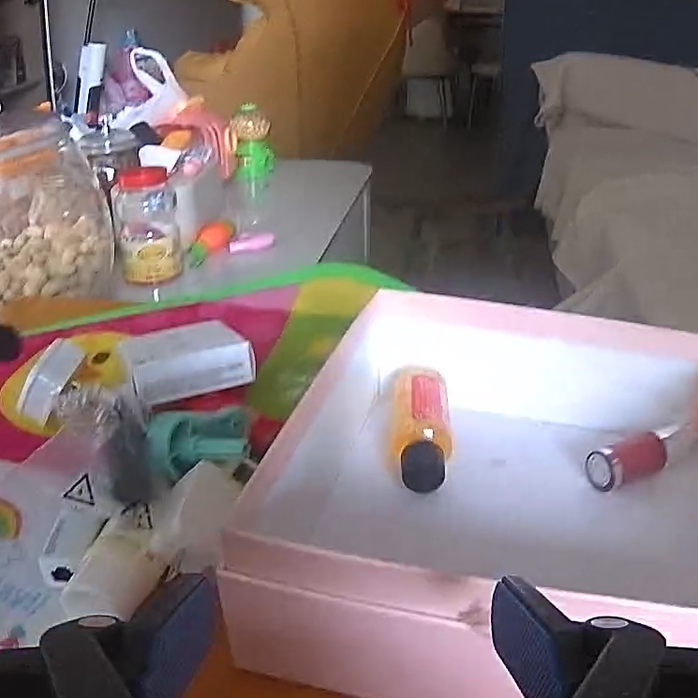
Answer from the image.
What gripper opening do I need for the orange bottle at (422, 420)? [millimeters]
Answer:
I'd say 34 mm.
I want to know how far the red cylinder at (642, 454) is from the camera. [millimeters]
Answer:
The camera is 324 mm from the red cylinder at (642, 454).
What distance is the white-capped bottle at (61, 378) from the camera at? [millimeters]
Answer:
Around 362 mm.
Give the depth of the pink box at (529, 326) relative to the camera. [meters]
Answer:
I'd say 0.349 m.
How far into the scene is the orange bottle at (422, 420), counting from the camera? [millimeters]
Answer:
Estimated at 339 mm.
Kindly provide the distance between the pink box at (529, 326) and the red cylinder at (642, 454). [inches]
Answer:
Close to 3.4 in.
